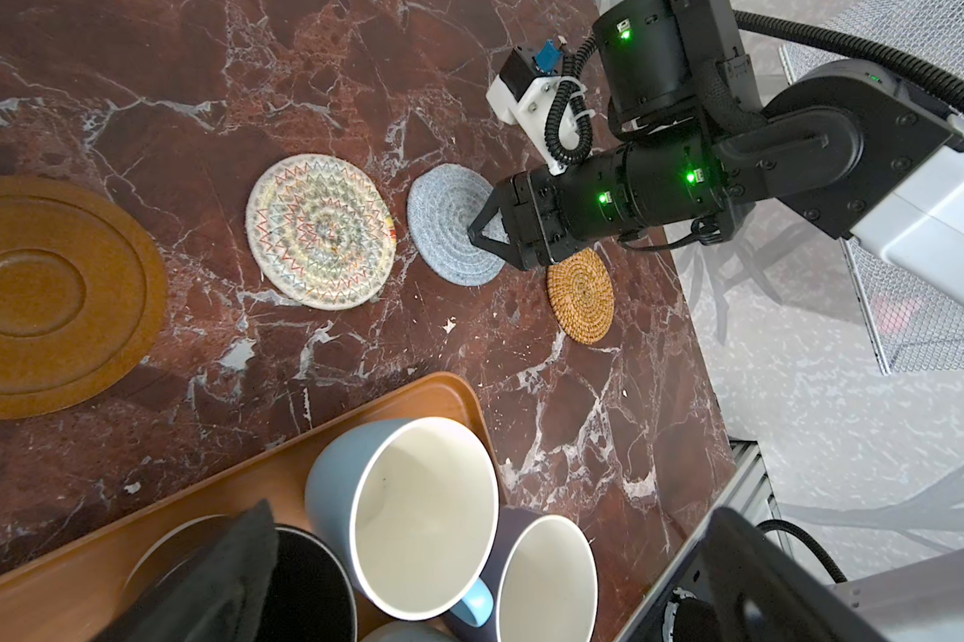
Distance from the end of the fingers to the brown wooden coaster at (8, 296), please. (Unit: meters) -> 0.259 meters
